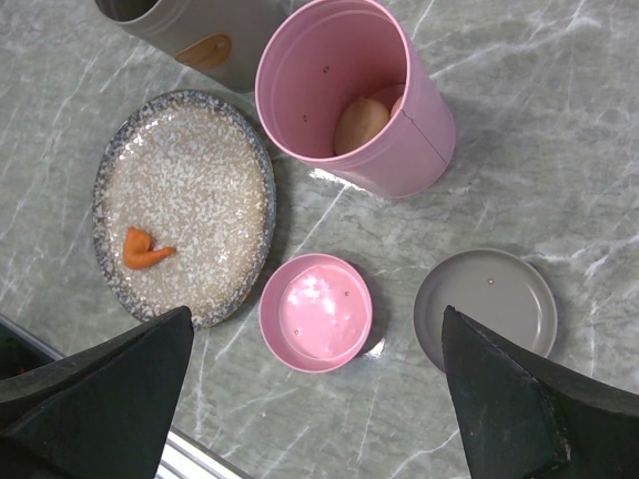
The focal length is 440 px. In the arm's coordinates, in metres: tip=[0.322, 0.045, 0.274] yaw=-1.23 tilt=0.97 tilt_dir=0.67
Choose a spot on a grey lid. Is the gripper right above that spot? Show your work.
Grey lid: at (490, 285)
Where the gripper would land: (450, 289)
Gap right in the image ≈ 0.032 m
Gap up in the image ≈ 0.004 m
Image right, in the arm's axes = (cos(yaw), sin(yaw)) = (cos(-1.23), sin(-1.23)) = (0.334, -0.942)
Image up, in the arm's axes = (-sin(yaw), cos(yaw)) = (0.942, 0.334)
Move = gap right · image right + gap up · image up = 0.032 · (0.334, -0.942) + 0.004 · (0.942, 0.334) = (0.014, -0.029) m
Target = tip + move = (0.322, 0.045) + (0.014, -0.029) = (0.336, 0.016) m
Distance to move = √(0.014² + (-0.029)²) = 0.032 m
Lined up (within 0.02 m)? 0.032 ≥ 0.02, so no
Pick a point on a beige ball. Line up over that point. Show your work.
Beige ball: at (362, 121)
Where the gripper would land: (450, 289)
Gap right in the image ≈ -0.067 m
Gap up in the image ≈ 0.146 m
Image right, in the arm's axes = (cos(yaw), sin(yaw)) = (cos(-1.23), sin(-1.23)) = (0.334, -0.942)
Image up, in the arm's axes = (-sin(yaw), cos(yaw)) = (0.942, 0.334)
Move = gap right · image right + gap up · image up = -0.067 · (0.334, -0.942) + 0.146 · (0.942, 0.334) = (0.115, 0.112) m
Target = tip + move = (0.322, 0.045) + (0.115, 0.112) = (0.437, 0.157) m
Distance to move = √(0.115² + 0.112²) = 0.161 m
Already lined up (within 0.02 m)? 0.161 ≥ 0.02, so no
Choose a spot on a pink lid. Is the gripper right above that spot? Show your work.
Pink lid: at (315, 302)
Where the gripper would land: (450, 289)
Gap right in the image ≈ -0.132 m
Gap up in the image ≈ -0.015 m
Image right, in the arm's axes = (cos(yaw), sin(yaw)) = (cos(-1.23), sin(-1.23)) = (0.334, -0.942)
Image up, in the arm's axes = (-sin(yaw), cos(yaw)) = (0.942, 0.334)
Move = gap right · image right + gap up · image up = -0.132 · (0.334, -0.942) + (-0.015) · (0.942, 0.334) = (-0.058, 0.119) m
Target = tip + move = (0.322, 0.045) + (-0.058, 0.119) = (0.264, 0.164) m
Distance to move = √((-0.058)² + 0.119²) = 0.132 m
Lined up (within 0.02 m)? 0.132 ≥ 0.02, so no
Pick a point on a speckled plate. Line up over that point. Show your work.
Speckled plate: at (184, 174)
Where the gripper would land: (450, 289)
Gap right in the image ≈ -0.300 m
Gap up in the image ≈ 0.129 m
Image right, in the arm's axes = (cos(yaw), sin(yaw)) = (cos(-1.23), sin(-1.23)) = (0.334, -0.942)
Image up, in the arm's axes = (-sin(yaw), cos(yaw)) = (0.942, 0.334)
Move = gap right · image right + gap up · image up = -0.300 · (0.334, -0.942) + 0.129 · (0.942, 0.334) = (0.021, 0.326) m
Target = tip + move = (0.322, 0.045) + (0.021, 0.326) = (0.343, 0.371) m
Distance to move = √(0.021² + 0.326²) = 0.327 m
Already lined up (within 0.02 m)? 0.327 ≥ 0.02, so no
